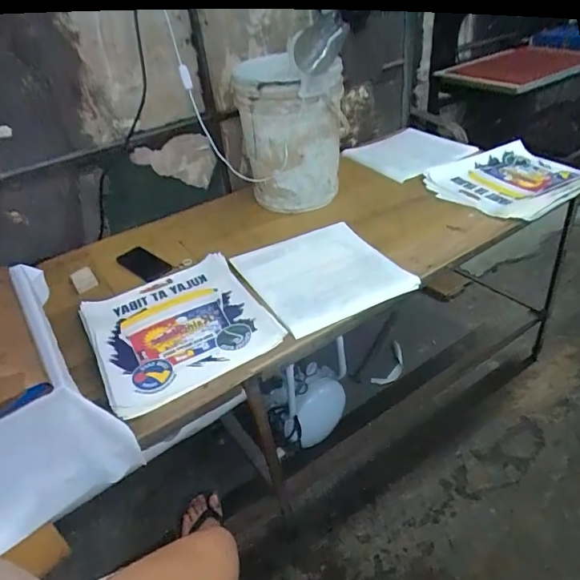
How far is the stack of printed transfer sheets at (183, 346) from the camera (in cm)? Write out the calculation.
Opposite edges: (107, 397), (286, 330)
Physical size ≈ 40.5 cm
Apparent size = √((286 - 107)² + (397 - 330)²) = 191 px
Focal length ≈ 450 px
Distance from the camera = focal length × physical size / apparent size = 450 × 40.5 / 191 = 95.4 cm
